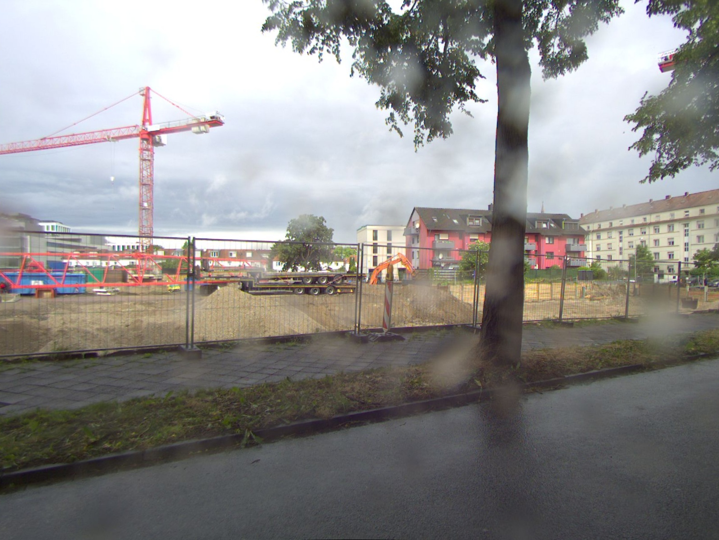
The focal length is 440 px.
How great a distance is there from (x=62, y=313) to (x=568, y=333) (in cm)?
2108

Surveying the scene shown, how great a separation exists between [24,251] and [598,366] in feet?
115

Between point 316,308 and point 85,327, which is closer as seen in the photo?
point 85,327

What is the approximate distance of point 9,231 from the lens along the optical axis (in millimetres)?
6378

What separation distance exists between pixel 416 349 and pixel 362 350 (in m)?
1.66

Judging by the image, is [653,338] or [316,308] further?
[316,308]

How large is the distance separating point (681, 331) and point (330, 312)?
25.9 metres

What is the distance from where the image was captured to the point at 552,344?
349 inches

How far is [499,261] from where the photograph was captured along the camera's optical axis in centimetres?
680

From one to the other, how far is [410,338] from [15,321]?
53.5 ft

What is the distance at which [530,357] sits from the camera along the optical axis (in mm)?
6926

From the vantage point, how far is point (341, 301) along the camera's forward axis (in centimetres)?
3595

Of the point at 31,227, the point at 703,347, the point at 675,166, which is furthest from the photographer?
the point at 675,166

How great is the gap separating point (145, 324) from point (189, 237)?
13101mm

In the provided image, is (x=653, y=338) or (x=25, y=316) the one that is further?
(x=25, y=316)

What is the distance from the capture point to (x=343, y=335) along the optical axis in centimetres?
952

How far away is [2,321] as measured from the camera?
16.5 metres

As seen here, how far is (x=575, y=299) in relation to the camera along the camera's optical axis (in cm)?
5726

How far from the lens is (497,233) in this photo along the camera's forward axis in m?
6.81

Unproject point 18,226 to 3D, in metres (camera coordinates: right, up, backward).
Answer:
(-5.01, 0.61, -6.47)

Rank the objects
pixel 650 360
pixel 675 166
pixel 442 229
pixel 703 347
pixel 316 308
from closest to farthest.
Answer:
pixel 650 360, pixel 703 347, pixel 675 166, pixel 316 308, pixel 442 229

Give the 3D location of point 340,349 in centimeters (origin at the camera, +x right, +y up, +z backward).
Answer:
(-35, -141, -817)

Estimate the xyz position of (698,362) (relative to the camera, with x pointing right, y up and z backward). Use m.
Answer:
(6.24, -1.62, -8.17)
